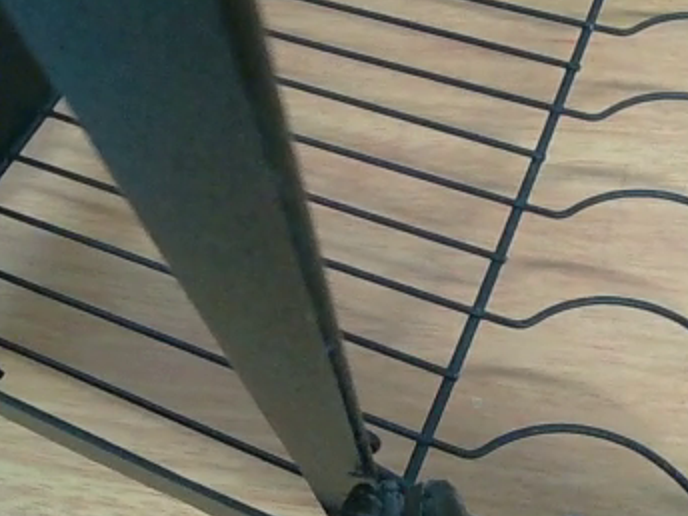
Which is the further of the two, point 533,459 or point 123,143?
point 533,459

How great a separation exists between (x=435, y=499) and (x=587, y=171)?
0.185 m

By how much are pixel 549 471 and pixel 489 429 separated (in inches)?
0.75

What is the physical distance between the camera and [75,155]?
0.274 m

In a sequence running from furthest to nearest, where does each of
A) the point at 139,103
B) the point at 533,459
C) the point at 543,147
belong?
the point at 543,147 → the point at 533,459 → the point at 139,103

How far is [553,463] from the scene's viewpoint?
20.5cm

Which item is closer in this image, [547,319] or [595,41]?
[547,319]

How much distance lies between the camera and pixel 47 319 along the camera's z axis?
24.7 cm

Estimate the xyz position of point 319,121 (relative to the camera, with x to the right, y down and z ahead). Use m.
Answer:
(-0.008, -0.047, 0.271)

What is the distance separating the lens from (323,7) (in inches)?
11.80

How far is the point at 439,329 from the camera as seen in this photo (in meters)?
0.227

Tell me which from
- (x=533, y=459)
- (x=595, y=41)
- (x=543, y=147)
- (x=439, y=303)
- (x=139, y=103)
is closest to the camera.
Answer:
(x=139, y=103)

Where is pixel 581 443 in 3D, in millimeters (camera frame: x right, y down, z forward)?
(64, 50, 206)

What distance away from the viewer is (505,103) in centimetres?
26.6

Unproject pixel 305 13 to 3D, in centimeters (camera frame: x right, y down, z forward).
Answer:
(-1.5, -9.4, 29.9)

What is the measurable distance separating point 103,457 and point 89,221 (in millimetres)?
88

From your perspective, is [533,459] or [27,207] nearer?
[533,459]

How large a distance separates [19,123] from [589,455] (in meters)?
0.205

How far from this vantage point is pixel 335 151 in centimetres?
26.0

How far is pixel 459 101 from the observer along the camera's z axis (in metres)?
0.269

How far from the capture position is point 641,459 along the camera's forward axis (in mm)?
202

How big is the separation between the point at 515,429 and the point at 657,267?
2.60 inches

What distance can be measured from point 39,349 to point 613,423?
0.169 meters
